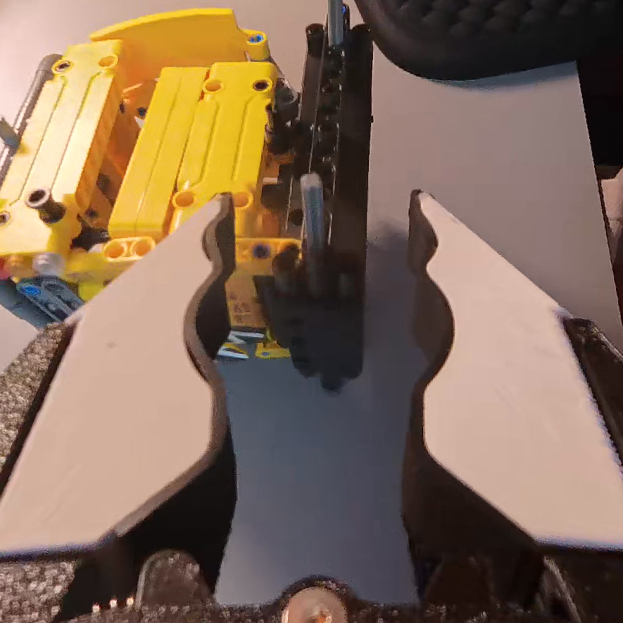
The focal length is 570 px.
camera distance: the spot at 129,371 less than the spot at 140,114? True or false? true
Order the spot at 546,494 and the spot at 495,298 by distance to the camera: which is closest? The spot at 546,494, it seems.
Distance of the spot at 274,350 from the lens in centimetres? Close to 20.8 centimetres.
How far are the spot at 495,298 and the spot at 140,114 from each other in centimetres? 15.5 centimetres
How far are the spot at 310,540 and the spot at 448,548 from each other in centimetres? 15.4 centimetres
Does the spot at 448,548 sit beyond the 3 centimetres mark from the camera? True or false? true
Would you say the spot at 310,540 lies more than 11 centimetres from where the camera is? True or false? true
